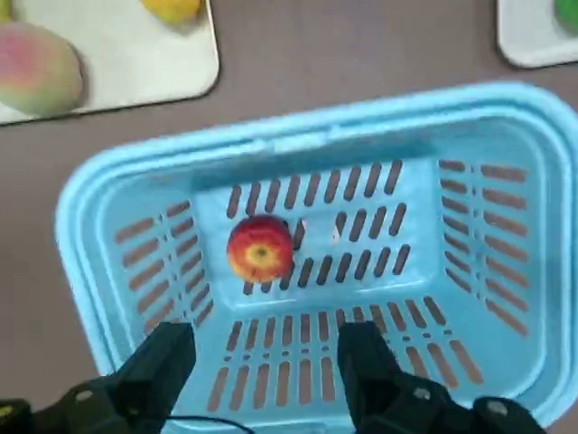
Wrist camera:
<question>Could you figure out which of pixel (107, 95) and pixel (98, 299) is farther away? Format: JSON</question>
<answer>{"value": "pixel (107, 95)"}</answer>
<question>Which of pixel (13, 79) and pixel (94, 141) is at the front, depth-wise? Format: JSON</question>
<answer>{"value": "pixel (13, 79)"}</answer>
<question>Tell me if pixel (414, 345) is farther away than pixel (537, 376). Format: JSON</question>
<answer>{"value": true}</answer>
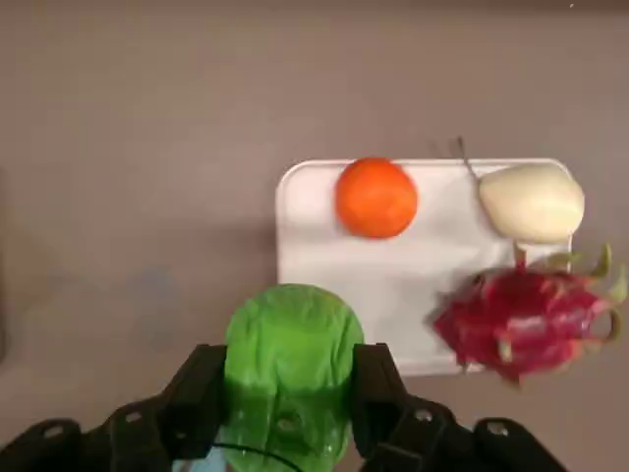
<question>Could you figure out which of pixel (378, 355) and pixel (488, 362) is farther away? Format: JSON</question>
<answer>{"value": "pixel (488, 362)"}</answer>
